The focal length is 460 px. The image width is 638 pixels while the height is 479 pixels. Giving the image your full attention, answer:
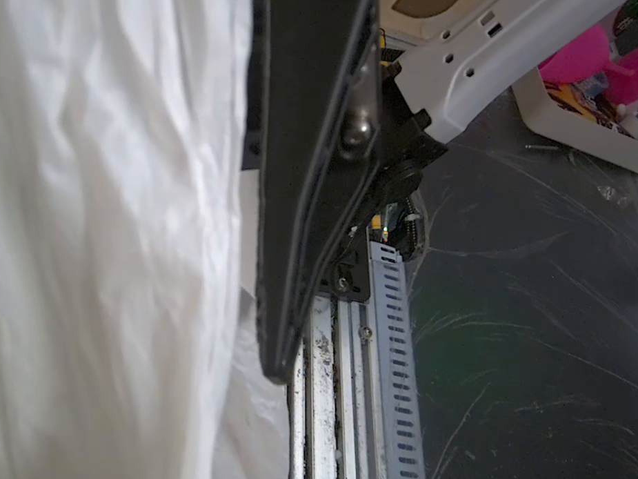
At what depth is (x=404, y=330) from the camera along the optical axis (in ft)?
1.64

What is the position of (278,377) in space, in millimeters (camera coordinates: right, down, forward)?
(-9, 28, 98)

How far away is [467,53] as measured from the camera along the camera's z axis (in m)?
0.38

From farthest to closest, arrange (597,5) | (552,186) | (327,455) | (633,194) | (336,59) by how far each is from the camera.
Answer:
(633,194) > (552,186) > (327,455) > (597,5) > (336,59)

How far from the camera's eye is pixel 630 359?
24.94 inches

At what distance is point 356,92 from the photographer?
0.376 feet

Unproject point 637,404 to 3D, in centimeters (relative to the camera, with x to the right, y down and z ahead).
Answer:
(32.9, 17.3, 60.4)

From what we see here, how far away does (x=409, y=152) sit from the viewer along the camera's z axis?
40.1 centimetres

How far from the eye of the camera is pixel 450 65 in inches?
15.26

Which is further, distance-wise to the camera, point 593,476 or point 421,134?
point 593,476

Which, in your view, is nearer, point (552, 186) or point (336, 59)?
point (336, 59)

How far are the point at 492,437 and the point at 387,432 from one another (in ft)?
0.38

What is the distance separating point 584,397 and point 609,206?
28.4cm

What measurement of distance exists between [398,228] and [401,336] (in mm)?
122

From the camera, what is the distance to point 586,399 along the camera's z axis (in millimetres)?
571

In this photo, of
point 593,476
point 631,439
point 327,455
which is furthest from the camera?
point 631,439

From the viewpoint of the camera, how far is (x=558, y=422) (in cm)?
53.9

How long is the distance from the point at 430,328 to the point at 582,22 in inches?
10.37

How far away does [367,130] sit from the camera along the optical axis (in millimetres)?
127

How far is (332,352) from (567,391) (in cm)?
26.8

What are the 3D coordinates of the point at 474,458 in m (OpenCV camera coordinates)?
(0.136, 0.193, 0.469)

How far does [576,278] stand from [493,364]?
0.19 m
